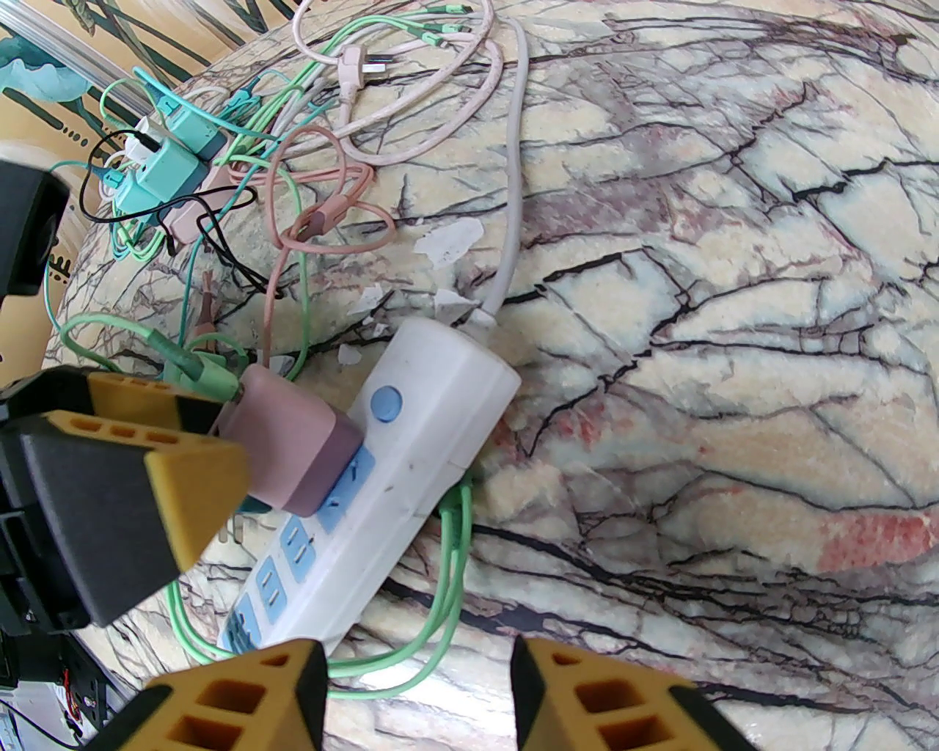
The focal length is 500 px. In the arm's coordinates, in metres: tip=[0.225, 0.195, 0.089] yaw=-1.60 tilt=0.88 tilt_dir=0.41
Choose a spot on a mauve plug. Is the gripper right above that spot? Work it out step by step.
Mauve plug: pixel (294, 448)
Where the gripper would land: (544, 576)
Offset right in the image ≈ -0.068 m
Offset up in the image ≈ 0.046 m
Image right, in the arm's axes = (cos(yaw), sin(yaw)) = (cos(-1.60), sin(-1.60)) = (-0.029, -1.000)
Image up, in the arm's axes = (-sin(yaw), cos(yaw)) = (1.000, -0.029)
Move = offset right · image right + offset up · image up = -0.068 · (-0.029, -1.000) + 0.046 · (1.000, -0.029) = (0.048, 0.067) m
Target = tip + move = (0.225, 0.195) + (0.048, 0.067) = (0.273, 0.262) m
Length of the move = √(0.048² + 0.067²) = 0.082 m
Lined up (within 0.02 m)? 0.082 ≥ 0.02, so no
